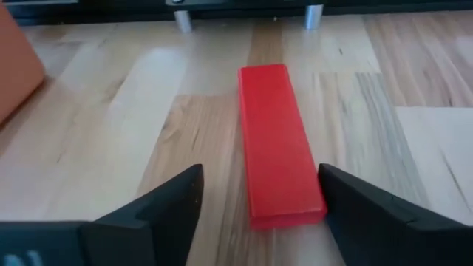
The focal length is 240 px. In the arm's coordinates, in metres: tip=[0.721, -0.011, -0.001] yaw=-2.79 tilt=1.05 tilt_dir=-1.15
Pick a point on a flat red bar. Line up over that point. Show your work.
Flat red bar: pixel (279, 151)
Spot straight below the gripper: (262, 175)
Error right in the image ≈ 0.009 m
Error up in the image ≈ 0.006 m
Image right, in the arm's axes = (cos(yaw), sin(yaw)) = (cos(-2.79), sin(-2.79)) = (-0.939, -0.344)
Image up, in the arm's axes = (-sin(yaw), cos(yaw)) = (0.344, -0.939)
Move = error right × image right + error up × image up = 0.009 × (-0.939, -0.344) + 0.006 × (0.344, -0.939) = (-0.006, -0.009) m
Goal = tip + move = (0.721, -0.011) + (-0.006, -0.009) = (0.715, -0.020) m
Length of the move = √((-0.006)² + (-0.009)²) = 0.011 m
Lined up already (within 0.02 m)? 0.011 < 0.02, so yes
